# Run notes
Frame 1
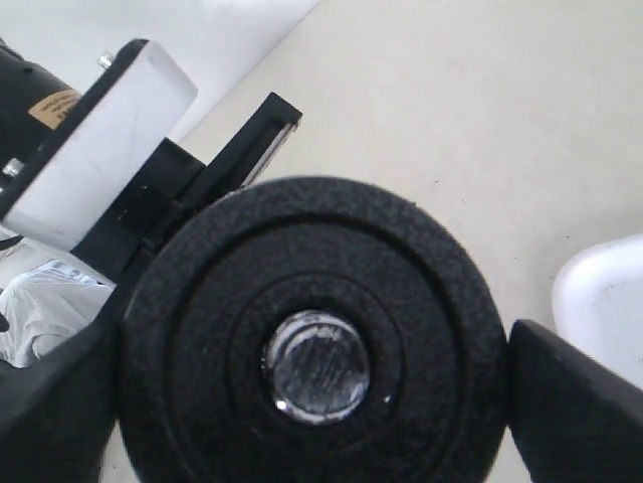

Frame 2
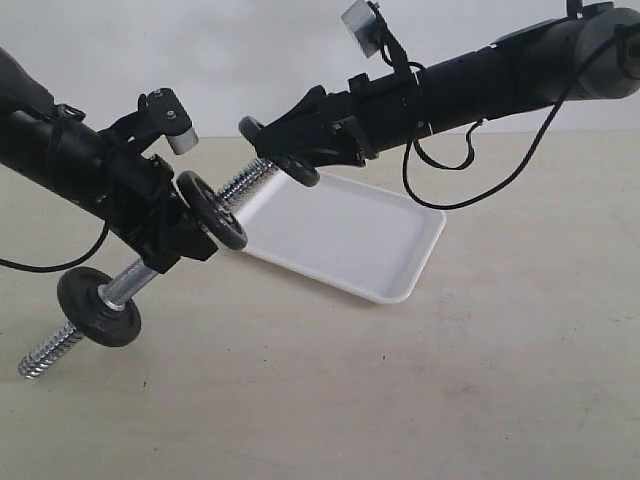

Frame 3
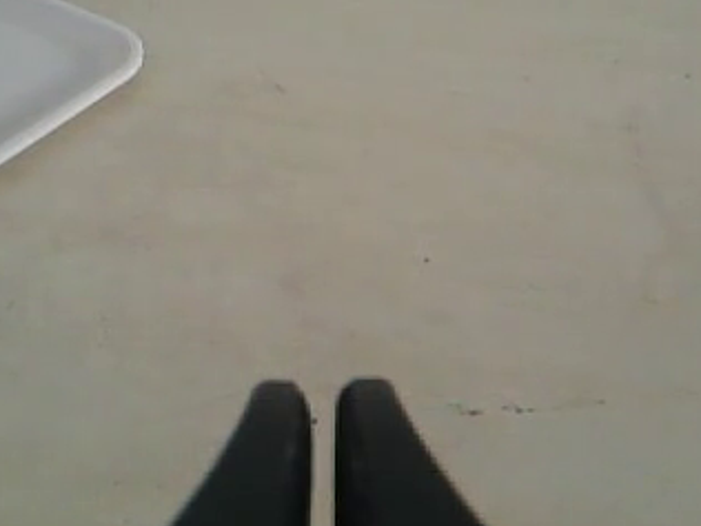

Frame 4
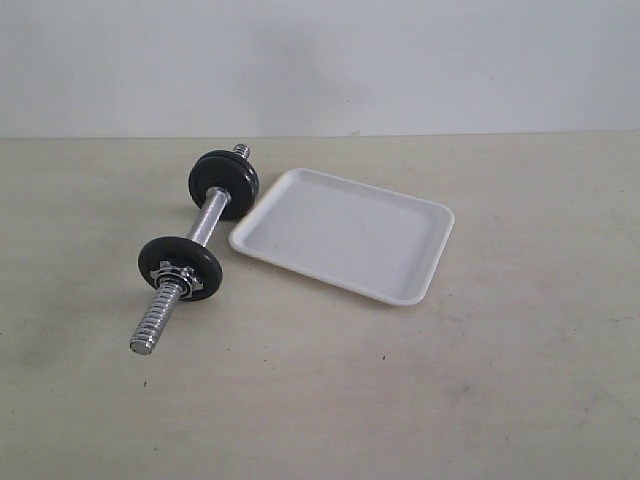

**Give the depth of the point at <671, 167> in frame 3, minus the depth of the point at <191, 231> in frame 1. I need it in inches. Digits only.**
14.2

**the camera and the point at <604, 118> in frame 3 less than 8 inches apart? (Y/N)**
N

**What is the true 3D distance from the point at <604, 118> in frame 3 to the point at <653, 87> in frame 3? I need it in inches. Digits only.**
1.7

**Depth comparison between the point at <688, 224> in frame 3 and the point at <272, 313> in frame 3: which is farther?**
point at <688, 224> in frame 3

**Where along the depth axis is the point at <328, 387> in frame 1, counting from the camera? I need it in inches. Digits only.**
3.5

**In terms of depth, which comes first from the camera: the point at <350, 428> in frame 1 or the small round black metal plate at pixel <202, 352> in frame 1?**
point at <350, 428> in frame 1

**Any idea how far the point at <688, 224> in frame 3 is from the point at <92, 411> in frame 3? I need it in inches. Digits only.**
9.4

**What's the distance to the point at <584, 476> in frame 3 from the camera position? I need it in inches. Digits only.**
12.9

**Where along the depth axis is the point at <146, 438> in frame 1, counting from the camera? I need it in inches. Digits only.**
3.7

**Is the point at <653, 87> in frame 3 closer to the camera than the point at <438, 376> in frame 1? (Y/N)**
N

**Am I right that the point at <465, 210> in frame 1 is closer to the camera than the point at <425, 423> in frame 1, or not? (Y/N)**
N

